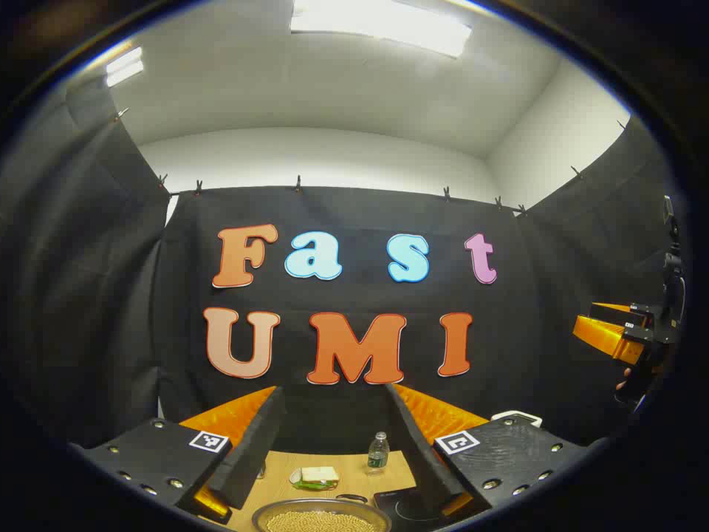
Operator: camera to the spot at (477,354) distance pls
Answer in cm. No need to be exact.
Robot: The spot at (477,354) has a depth from the camera of 68 centimeters.
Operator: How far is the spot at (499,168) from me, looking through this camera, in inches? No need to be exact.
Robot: The distance from the camera to the spot at (499,168) is 62 inches.
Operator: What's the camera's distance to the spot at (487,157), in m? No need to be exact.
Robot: The z-distance from the camera to the spot at (487,157) is 1.68 meters.
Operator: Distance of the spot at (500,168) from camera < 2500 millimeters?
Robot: yes
